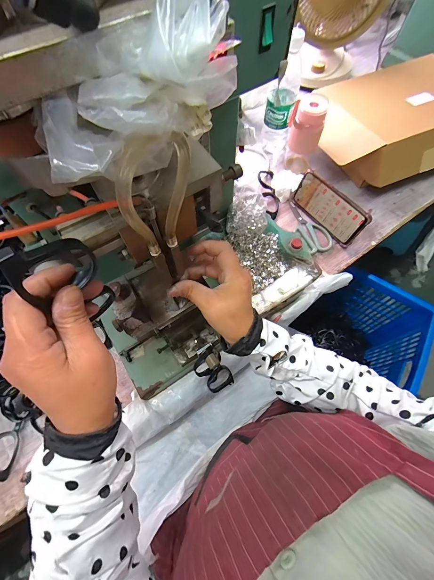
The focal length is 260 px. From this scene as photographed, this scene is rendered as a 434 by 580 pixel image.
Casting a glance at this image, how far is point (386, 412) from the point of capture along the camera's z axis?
0.892 ft

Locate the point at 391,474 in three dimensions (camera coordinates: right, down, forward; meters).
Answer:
(0.138, 0.145, 0.207)

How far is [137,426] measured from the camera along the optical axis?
0.404 m

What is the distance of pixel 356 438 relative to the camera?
9.70 inches

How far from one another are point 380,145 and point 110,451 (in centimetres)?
68.7

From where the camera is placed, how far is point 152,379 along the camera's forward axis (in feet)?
1.340

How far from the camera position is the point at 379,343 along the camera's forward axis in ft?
3.727

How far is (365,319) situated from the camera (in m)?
1.097

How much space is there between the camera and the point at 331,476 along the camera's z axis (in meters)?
0.226

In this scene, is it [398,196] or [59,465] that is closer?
[59,465]

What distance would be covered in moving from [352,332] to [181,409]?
3.337 feet

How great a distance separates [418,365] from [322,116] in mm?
774

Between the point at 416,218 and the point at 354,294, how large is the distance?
0.613m

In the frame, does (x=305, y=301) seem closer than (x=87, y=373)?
No

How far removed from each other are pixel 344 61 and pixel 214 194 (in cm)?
90.0

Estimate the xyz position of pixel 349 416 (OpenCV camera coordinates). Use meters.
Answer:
(0.142, 0.135, 0.281)

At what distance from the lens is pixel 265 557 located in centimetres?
19.5

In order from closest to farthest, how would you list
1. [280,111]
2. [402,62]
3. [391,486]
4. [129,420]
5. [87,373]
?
1. [87,373]
2. [391,486]
3. [129,420]
4. [280,111]
5. [402,62]

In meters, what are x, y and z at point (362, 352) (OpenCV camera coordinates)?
(0.648, 0.276, 1.174)

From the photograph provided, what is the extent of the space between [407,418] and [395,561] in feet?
0.398

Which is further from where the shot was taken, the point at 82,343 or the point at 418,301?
the point at 418,301

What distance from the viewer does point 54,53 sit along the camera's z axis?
0.320 feet

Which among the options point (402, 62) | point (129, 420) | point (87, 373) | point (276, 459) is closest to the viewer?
point (87, 373)
